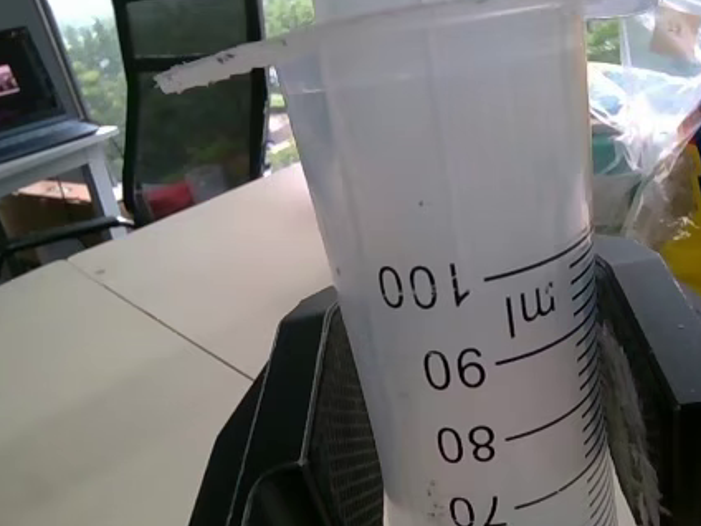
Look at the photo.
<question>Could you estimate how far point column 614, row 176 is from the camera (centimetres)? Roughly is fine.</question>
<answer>41</answer>
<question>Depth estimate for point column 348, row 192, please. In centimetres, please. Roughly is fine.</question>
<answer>7</answer>
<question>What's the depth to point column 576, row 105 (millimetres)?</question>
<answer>69</answer>
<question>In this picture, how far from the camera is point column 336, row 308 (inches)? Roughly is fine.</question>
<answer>3</answer>
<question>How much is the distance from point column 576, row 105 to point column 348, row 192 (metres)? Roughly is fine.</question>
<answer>0.03</answer>
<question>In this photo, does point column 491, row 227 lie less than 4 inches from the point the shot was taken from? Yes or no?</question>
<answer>Yes</answer>
